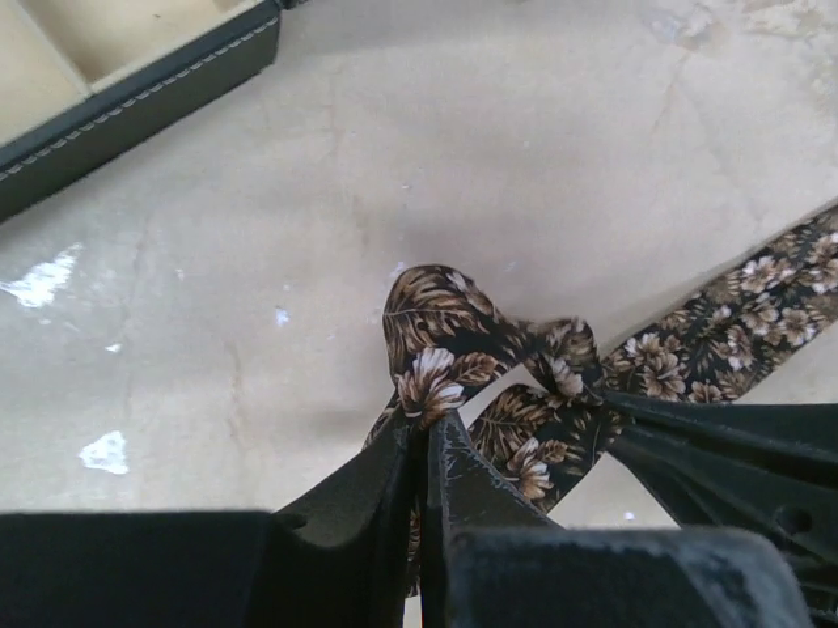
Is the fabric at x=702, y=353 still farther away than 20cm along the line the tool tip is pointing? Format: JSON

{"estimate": false}

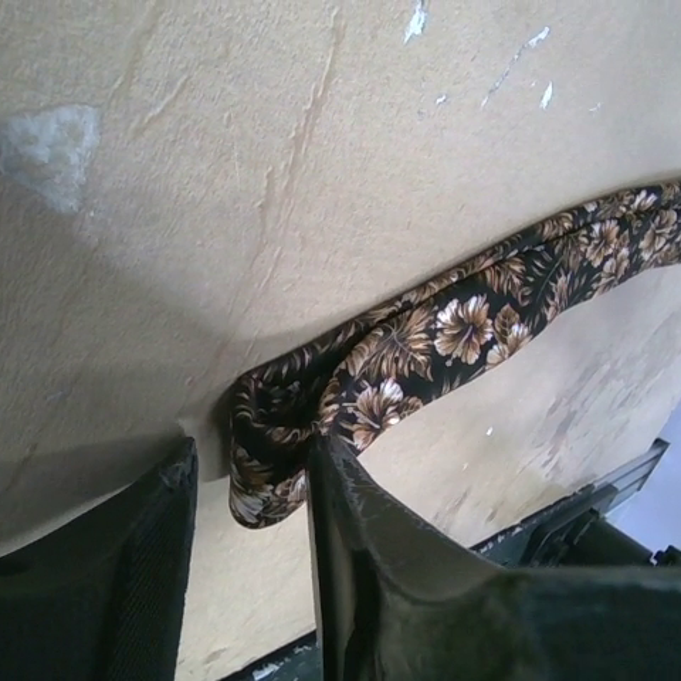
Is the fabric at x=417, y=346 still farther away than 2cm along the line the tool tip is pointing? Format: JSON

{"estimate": true}

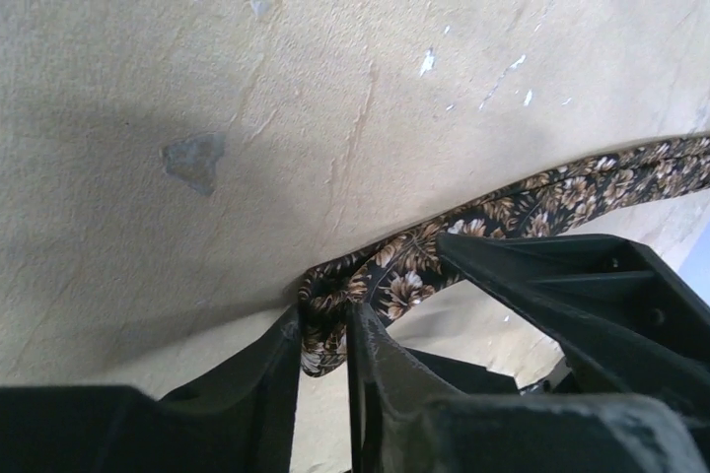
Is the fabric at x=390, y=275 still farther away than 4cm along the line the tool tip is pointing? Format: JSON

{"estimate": false}

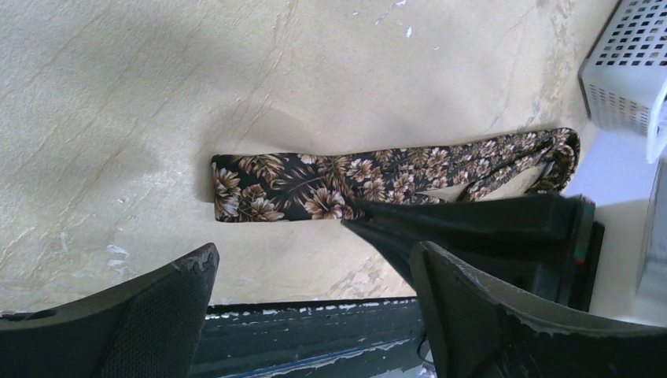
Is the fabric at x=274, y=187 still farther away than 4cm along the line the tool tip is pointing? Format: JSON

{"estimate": true}

